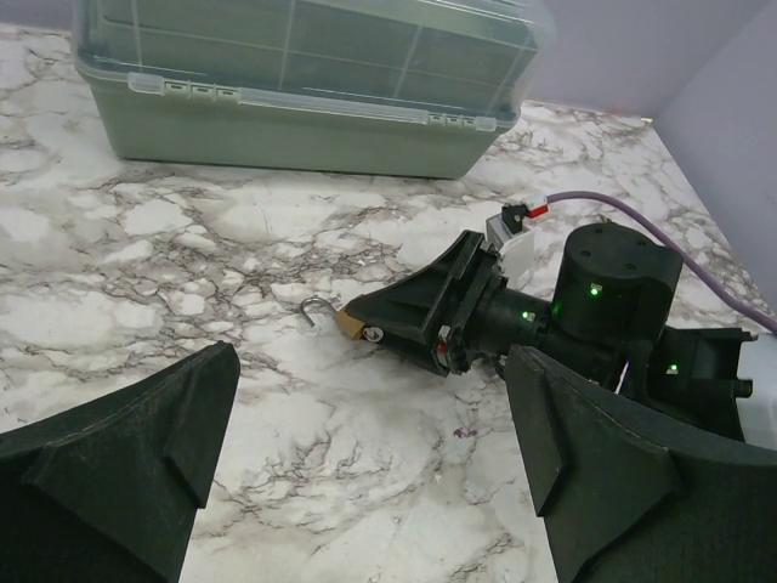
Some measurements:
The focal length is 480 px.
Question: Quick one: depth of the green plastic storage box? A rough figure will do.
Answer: 46 cm

